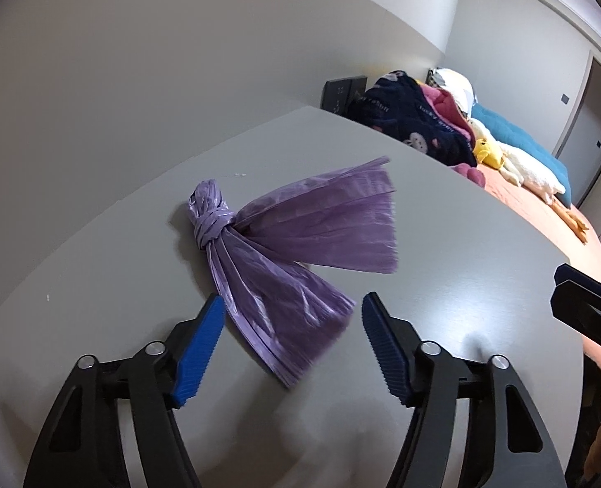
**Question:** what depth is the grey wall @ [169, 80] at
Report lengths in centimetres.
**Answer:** 15.9 cm

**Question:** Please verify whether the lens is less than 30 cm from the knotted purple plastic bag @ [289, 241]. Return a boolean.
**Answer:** true

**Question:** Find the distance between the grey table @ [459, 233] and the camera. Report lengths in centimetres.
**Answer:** 20.9 cm

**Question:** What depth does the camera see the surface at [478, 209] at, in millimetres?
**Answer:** 244 mm

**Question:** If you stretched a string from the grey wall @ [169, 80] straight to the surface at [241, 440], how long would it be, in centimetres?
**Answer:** 25.1 cm

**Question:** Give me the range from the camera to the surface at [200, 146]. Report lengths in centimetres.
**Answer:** 23.5 cm

